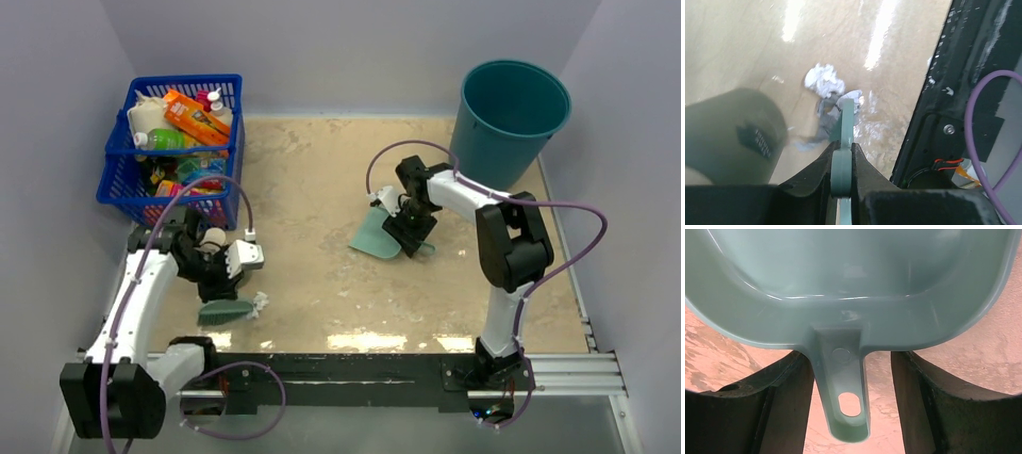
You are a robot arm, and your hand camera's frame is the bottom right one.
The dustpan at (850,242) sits 67 millimeters from the gripper's fingertips.
